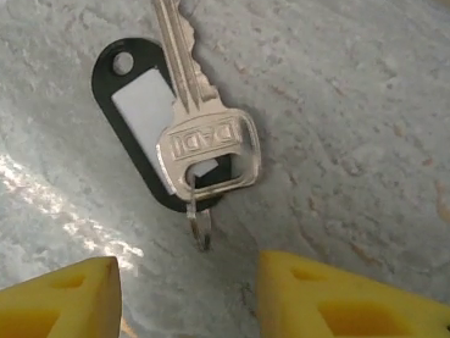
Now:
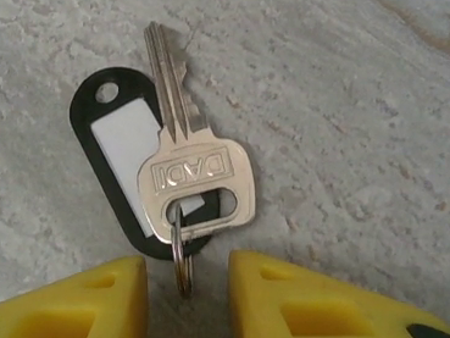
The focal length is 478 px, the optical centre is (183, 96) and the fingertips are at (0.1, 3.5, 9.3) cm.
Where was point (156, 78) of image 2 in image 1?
[167, 50]
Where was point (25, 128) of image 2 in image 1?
[54, 99]
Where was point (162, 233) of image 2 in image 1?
[182, 192]
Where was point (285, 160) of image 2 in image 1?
[290, 122]
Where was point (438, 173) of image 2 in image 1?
[429, 132]
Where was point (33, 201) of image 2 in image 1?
[71, 165]
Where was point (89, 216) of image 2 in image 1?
[120, 176]
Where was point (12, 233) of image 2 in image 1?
[59, 192]
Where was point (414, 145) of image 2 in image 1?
[409, 106]
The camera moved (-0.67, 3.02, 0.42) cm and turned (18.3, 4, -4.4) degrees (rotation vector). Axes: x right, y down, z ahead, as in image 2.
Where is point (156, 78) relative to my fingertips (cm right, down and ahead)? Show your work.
Same point in image 1: (167, 50)
Lens distortion: small
With the camera's turn undone = (167, 50) rotated by (-18.3, -4, 4.4) degrees = (130, 202)
Shift in y = 202 - 78 = 124 px
Pixels from centre = 202 - 96 = 106 px
Depth = (focal length * move down - pixels from centre * move ahead) / shift = (478 * 3.02 - 106 * 0.42) / 124 = (1443.56 - 44.52) / 124 = 1399.04 / 124 = 11.3 cm
Right of the camera = (x - centre x) * depth / focal length = (156 - 183) * 11.3 / 478 = -0.6 cm
Down from the camera = (y - centre y) * depth / focal length = (78 - 96) * 11.3 / 478 = -0.4 cm
Offset = (right, down, depth) - fingertips = (-0.6, -0.4, 11.3) - (0.1, 3.5, 9.3) = (-0.7, -3.9, 2.0) cm
Is that point where the fingertips would close? no
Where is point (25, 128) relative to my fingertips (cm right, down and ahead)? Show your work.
Same point in image 1: (54, 99)
Lens distortion: small
With the camera's turn undone = (54, 99) rotated by (-18.3, -4, 4.4) degrees = (3, 247)
Shift in y = 247 - 128 = 119 px
Pixels from centre = 247 - 96 = 151 px
Depth = (focal length * move down - pixels from centre * move ahead) / shift = (478 * 3.02 - 151 * 0.42) / 119 = (1443.56 - 63.42) / 119 = 1380.14 / 119 = 11.6 cm
Right of the camera = (x - centre x) * depth / focal length = (25 - 183) * 11.6 / 478 = -3.8 cm
Down from the camera = (y - centre y) * depth / focal length = (128 - 96) * 11.6 / 478 = 0.8 cm
Offset = (right, down, depth) - fingertips = (-3.8, 0.8, 11.6) - (0.1, 3.5, 9.3) = (-3.9, -2.7, 2.3) cm
Is that point where the fingertips would close? no
